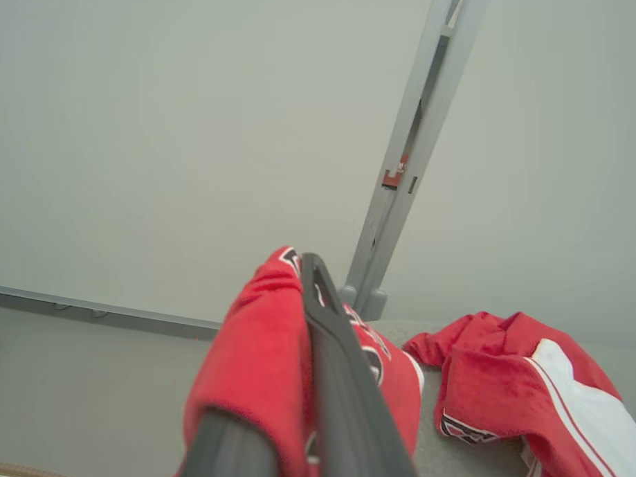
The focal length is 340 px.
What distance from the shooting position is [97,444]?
20.98 inches

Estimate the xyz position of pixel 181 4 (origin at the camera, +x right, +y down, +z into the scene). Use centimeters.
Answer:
(-21.5, -37.2, 50.6)

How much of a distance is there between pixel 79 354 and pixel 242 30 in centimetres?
71.8

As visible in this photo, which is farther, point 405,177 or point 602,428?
point 405,177

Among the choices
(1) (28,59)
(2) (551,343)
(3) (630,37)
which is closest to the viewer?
(2) (551,343)

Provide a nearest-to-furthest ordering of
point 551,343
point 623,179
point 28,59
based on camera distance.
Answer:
point 551,343 → point 28,59 → point 623,179

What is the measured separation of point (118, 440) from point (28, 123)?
0.587 meters

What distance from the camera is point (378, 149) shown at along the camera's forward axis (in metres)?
0.640

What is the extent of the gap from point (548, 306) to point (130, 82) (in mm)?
985

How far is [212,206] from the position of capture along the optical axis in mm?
651

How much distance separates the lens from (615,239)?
757mm

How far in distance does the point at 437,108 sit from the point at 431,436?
52.4cm

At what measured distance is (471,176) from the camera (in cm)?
67.6

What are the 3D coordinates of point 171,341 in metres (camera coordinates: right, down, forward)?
(-0.345, 0.245, 0.773)

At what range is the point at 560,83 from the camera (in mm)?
614

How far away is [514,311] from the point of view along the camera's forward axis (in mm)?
817

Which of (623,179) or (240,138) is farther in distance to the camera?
(623,179)

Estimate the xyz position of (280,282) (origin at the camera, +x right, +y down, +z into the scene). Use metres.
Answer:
(-0.010, 0.012, 0.089)

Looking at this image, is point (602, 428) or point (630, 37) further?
point (630, 37)

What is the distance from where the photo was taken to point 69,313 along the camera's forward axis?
0.762 metres

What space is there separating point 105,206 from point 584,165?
3.061 ft

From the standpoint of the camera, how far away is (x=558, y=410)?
0.914 feet

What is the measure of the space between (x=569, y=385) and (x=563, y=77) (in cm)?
54.5
